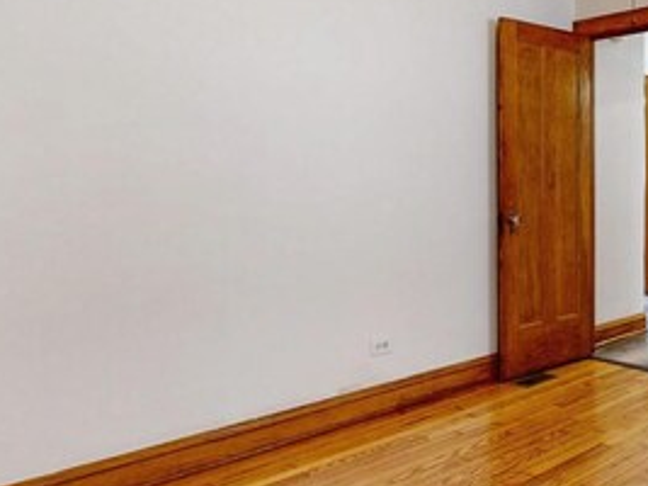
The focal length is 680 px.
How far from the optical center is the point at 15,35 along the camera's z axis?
8.57 feet

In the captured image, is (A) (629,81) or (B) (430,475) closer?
(B) (430,475)

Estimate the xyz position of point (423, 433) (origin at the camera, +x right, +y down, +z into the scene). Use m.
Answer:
(0.49, 0.88, 3.27)

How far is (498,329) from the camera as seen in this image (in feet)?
13.1

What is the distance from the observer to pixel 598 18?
408cm

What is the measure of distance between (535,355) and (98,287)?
249cm

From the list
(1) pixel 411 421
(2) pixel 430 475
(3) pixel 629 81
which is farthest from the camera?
(3) pixel 629 81

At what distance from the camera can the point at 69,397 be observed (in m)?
2.82

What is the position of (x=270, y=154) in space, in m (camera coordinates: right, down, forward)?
(-0.21, -0.40, 3.15)

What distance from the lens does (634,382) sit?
373cm

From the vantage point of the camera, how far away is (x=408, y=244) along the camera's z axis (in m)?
3.64

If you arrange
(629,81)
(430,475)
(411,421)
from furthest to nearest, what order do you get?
(629,81)
(411,421)
(430,475)

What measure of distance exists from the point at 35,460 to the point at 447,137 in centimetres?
231

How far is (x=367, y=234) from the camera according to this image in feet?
11.4

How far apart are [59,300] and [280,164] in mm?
996

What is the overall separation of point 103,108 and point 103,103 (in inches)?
0.7

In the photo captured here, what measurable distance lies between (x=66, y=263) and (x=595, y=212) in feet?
10.5

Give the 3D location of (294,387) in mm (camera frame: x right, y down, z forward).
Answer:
(-92, 642, 3315)

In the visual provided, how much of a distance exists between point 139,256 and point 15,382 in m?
0.56

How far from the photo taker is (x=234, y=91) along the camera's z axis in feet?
9.99

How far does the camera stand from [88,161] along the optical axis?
9.09 feet

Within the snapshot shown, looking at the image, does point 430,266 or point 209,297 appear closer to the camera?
point 209,297

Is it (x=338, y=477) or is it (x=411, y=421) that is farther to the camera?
(x=411, y=421)
